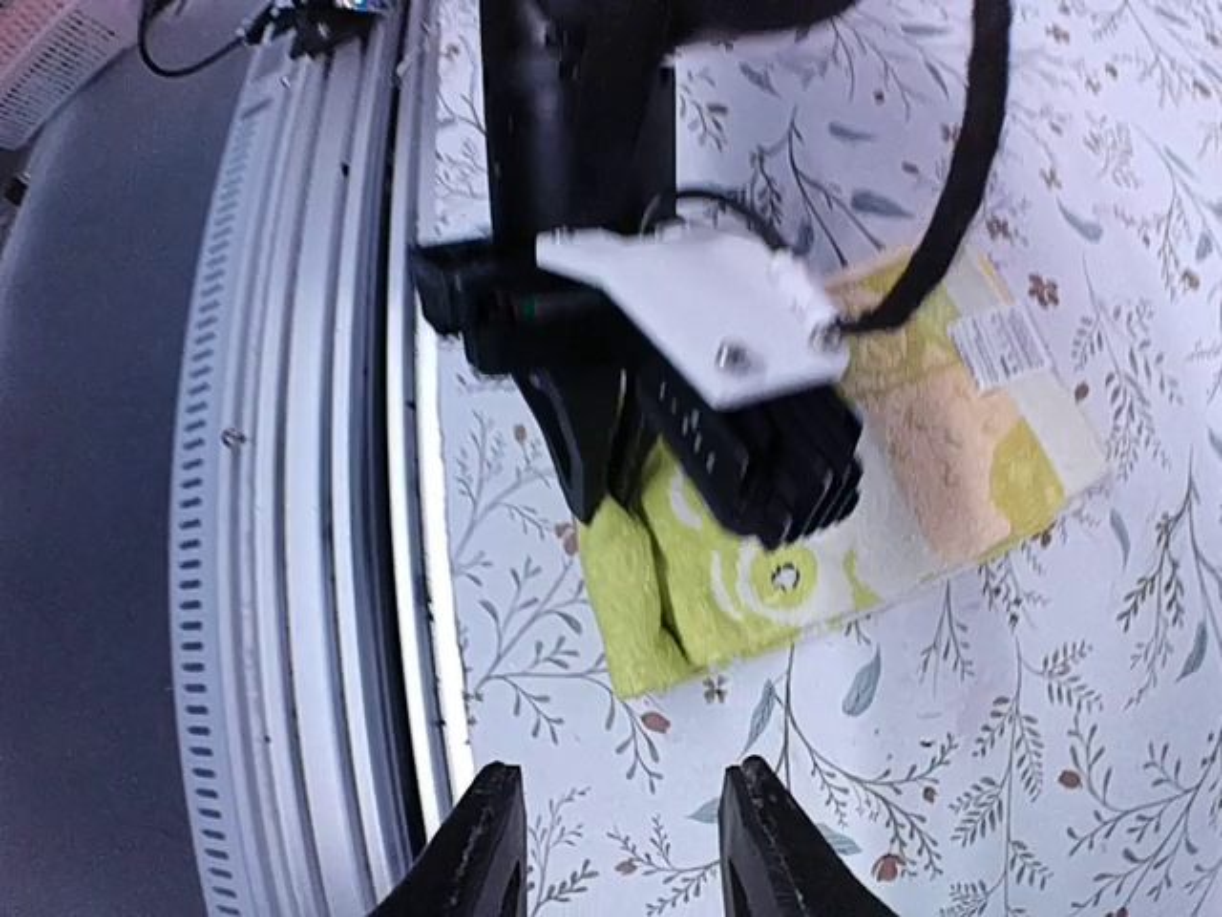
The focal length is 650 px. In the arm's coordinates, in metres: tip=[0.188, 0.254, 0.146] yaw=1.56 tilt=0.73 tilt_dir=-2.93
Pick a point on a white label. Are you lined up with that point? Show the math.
White label: at (999, 344)
Where the gripper would land if lowered straight down: (697, 693)
Error right in the picture ~ 0.130 m
Error up in the picture ~ 0.122 m
Picture right, in the arm's axes = (cos(yaw), sin(yaw)) = (cos(1.56), sin(1.56)) = (0.011, 1.000)
Picture up, in the arm's axes = (-sin(yaw), cos(yaw)) = (-1.000, 0.011)
Move = error right * picture right + error up * picture up = 0.130 * (0.011, 1.000) + 0.122 * (-1.000, 0.011) = (-0.121, 0.131) m
New position = tip + move = (0.188, 0.254) + (-0.121, 0.131) = (0.067, 0.385) m
Distance to move = sqrt((-0.121)**2 + 0.131**2) = 0.178 m
Lined up (within 0.02 m)? 0.178 >= 0.02, so no
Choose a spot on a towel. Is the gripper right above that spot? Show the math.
Towel: at (978, 447)
Where the gripper would land if lowered straight down: (697, 693)
Error right in the picture ~ 0.113 m
Error up in the picture ~ 0.082 m
Picture right, in the arm's axes = (cos(yaw), sin(yaw)) = (cos(1.56), sin(1.56)) = (0.011, 1.000)
Picture up, in the arm's axes = (-sin(yaw), cos(yaw)) = (-1.000, 0.011)
Move = error right * picture right + error up * picture up = 0.113 * (0.011, 1.000) + 0.082 * (-1.000, 0.011) = (-0.081, 0.114) m
New position = tip + move = (0.188, 0.254) + (-0.081, 0.114) = (0.107, 0.368) m
Distance to move = sqrt((-0.081)**2 + 0.114**2) = 0.140 m
Lined up (within 0.02 m)? 0.140 >= 0.02, so no
